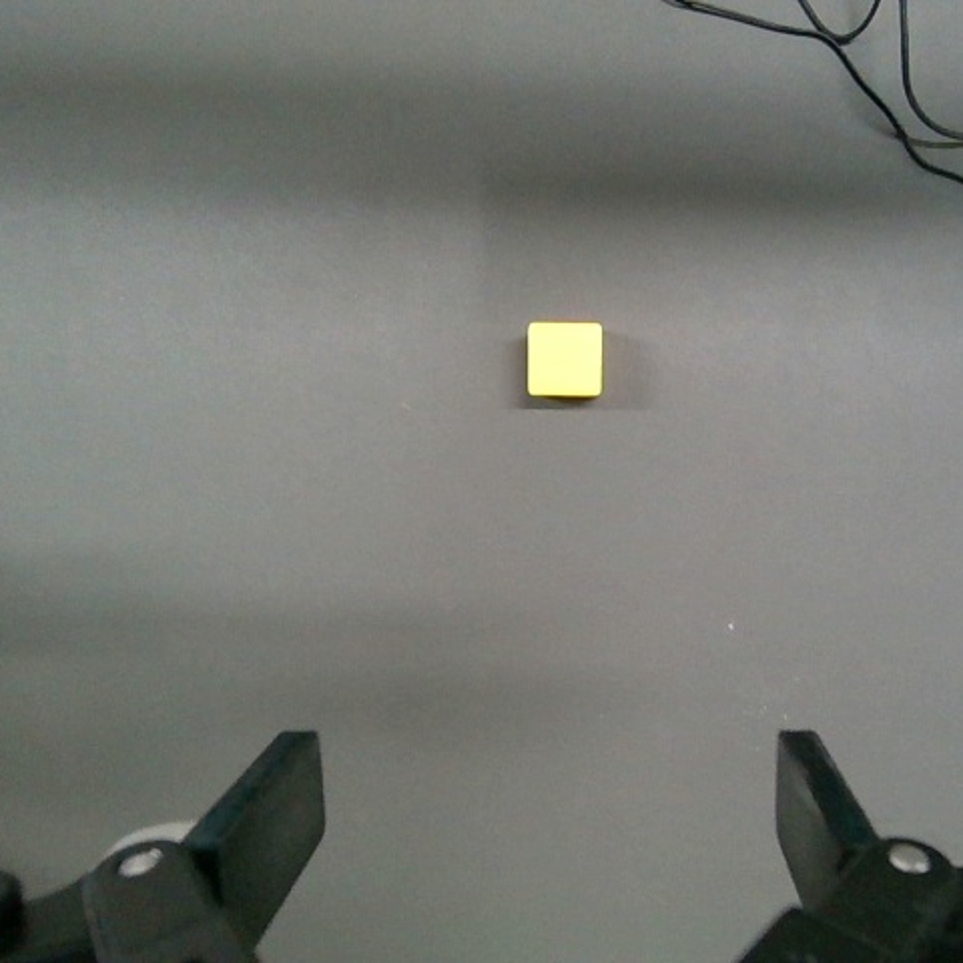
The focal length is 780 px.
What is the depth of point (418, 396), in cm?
59.1
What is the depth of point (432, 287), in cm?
58.1
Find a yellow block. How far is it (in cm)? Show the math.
Position in the image: (564, 350)
Edges: (564, 322), (564, 396)
Size in the image = 396 - 322 = 74 px
True size ≈ 5.1 cm
Distance = focal length × true size / size in the image = 780 × 5.1 / 74 = 53.8 cm
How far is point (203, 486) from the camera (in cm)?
60.3
